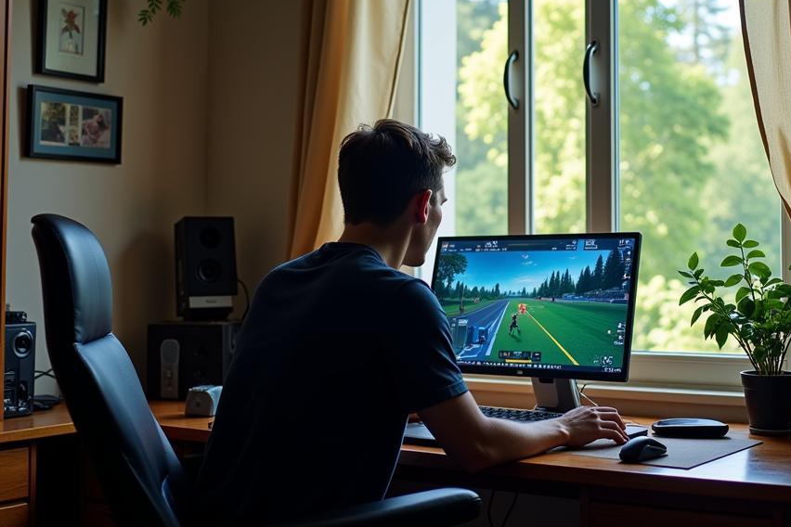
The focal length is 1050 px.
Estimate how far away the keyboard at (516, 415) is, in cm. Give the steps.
Endpoints: (482, 413), (561, 416)
Actual span ≈ 18.2 cm
Span in the image = √((561 − 482)² + (416 − 413)²) = 79 px
Distance = focal length × actual span / span in the image = 1050 × 18.2 / 79 = 241.9 cm
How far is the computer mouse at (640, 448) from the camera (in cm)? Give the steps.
Endpoints: (619, 457), (666, 446)
Actual span ≈ 9.4 cm
Span in the image = √((666 − 619)² + (457 − 446)²) = 48 px
Distance = focal length × actual span / span in the image = 1050 × 9.4 / 48 = 205.6 cm
